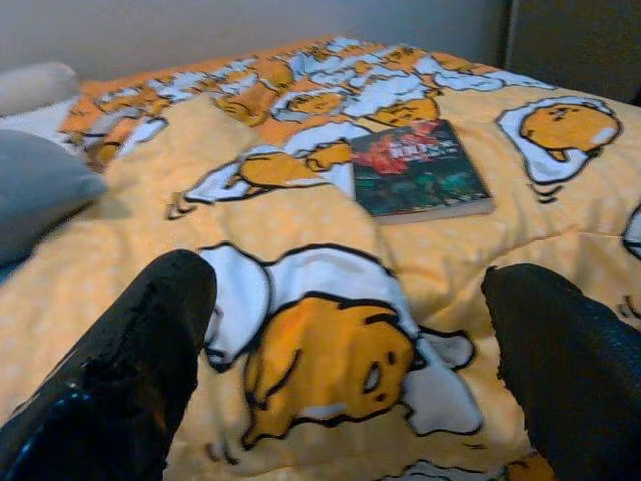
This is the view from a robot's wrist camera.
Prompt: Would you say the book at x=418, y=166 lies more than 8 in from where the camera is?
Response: Yes

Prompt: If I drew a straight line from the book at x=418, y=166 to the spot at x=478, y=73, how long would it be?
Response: 15 in

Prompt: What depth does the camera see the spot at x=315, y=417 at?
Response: 13 in

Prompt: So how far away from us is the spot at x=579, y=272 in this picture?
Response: 15 in

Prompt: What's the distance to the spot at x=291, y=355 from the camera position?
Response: 12 in

